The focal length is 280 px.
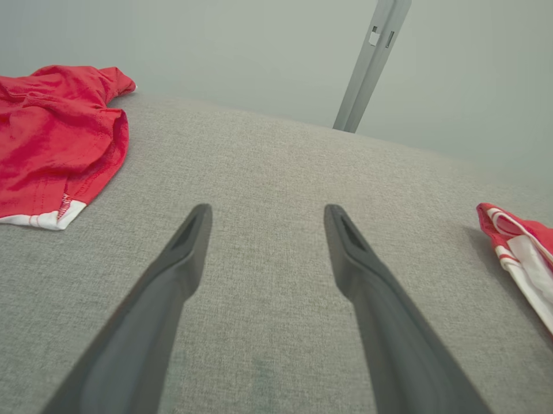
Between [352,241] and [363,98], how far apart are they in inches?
28.45

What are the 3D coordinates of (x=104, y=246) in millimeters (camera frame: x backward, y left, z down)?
(-184, 118, 28)

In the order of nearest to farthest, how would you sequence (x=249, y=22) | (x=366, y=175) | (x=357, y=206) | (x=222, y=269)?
(x=222, y=269) < (x=357, y=206) < (x=366, y=175) < (x=249, y=22)

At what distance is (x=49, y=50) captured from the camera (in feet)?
2.083

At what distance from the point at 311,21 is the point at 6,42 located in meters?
0.758

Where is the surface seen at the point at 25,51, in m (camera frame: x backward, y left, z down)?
(-0.634, 0.635, -0.396)

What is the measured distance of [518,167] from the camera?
829mm

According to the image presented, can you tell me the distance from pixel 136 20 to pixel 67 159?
57.0 centimetres

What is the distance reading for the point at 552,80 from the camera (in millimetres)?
674

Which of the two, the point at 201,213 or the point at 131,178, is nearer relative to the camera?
the point at 201,213

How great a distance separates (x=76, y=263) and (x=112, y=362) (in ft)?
0.495

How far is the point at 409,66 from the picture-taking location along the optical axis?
0.670 m

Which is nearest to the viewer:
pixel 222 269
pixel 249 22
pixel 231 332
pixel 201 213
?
pixel 201 213

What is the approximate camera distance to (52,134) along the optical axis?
235 mm

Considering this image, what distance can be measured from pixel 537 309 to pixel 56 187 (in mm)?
382

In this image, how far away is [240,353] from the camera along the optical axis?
0.526ft

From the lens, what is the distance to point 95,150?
0.759 feet

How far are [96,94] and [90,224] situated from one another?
187 millimetres

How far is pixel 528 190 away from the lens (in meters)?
0.428

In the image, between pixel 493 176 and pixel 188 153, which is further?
pixel 493 176

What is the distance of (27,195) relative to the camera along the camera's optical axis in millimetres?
190

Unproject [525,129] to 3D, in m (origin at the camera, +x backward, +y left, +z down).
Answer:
(-0.756, -0.660, -0.206)

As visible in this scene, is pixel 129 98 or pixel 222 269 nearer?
pixel 222 269
